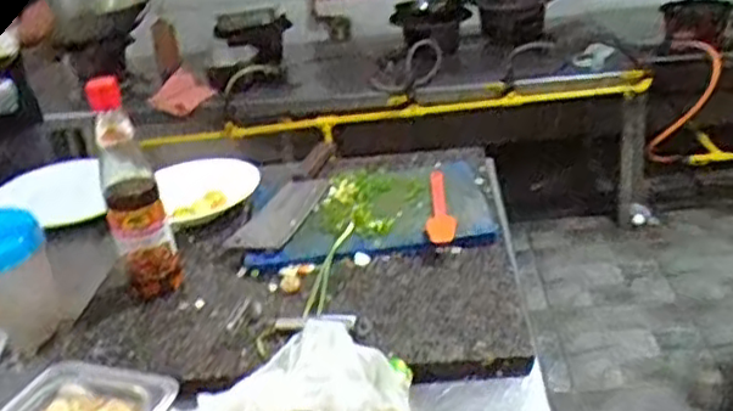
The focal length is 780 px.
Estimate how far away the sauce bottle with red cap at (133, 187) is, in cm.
98.9
